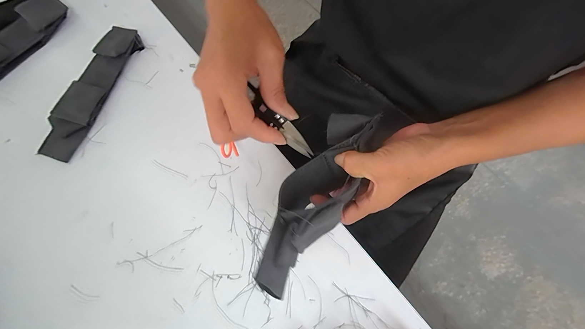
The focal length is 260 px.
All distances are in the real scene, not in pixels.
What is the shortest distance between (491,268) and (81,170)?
1383 mm

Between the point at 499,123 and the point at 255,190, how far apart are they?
0.250 meters

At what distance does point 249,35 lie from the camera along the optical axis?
0.183m

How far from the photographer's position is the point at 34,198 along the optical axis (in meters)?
0.316

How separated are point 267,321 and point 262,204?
0.126m

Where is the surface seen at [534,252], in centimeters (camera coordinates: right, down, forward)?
(104.3, 37.7, 112.0)

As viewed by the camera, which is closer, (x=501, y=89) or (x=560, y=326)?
(x=501, y=89)

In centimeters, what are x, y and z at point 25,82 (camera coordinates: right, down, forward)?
(-38.1, -11.7, 37.1)

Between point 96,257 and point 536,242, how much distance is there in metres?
1.554

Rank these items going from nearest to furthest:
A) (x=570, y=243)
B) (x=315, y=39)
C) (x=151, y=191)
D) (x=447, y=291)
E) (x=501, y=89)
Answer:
(x=501, y=89) → (x=151, y=191) → (x=315, y=39) → (x=447, y=291) → (x=570, y=243)

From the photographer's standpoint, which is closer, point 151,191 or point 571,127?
point 571,127

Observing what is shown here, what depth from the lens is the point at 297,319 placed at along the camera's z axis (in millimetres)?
281

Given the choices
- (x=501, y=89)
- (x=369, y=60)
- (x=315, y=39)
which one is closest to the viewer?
(x=501, y=89)

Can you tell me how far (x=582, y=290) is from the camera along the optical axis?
3.559ft

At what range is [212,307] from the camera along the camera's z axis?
0.926 ft

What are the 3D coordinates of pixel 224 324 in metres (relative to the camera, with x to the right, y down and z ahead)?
(-0.073, 0.171, 0.278)

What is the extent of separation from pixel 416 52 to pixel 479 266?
1194 millimetres

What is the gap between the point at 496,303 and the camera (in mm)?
1032

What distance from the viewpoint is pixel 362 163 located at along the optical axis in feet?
0.689

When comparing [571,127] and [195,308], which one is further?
[195,308]

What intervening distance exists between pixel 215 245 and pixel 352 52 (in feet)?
0.899

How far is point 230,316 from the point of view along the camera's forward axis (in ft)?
0.919

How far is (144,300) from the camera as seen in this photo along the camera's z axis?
0.926ft
